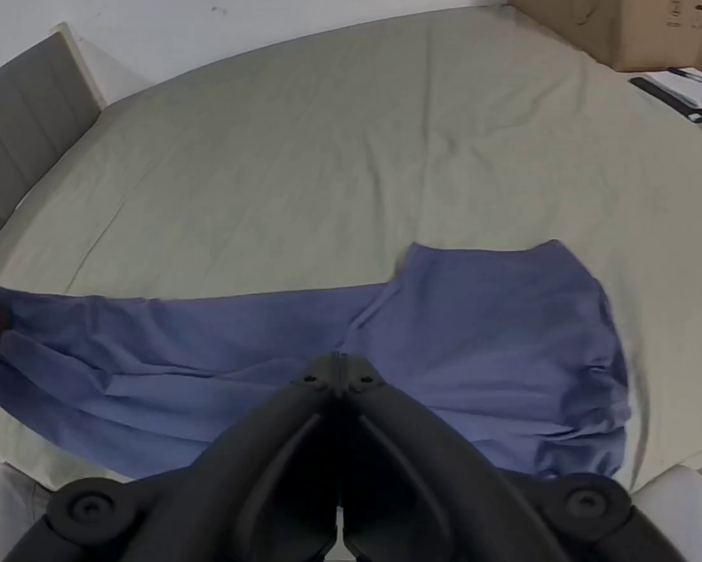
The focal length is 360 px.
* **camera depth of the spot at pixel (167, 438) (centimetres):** 26.5
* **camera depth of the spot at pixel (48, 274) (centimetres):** 45.3
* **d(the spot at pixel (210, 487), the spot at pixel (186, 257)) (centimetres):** 39.6
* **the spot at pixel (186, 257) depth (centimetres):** 40.8
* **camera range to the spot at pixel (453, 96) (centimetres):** 50.7
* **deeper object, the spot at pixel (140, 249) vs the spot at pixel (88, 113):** spot at pixel (88, 113)
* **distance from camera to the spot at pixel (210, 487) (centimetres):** 5.7
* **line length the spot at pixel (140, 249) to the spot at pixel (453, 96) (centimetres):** 52.6
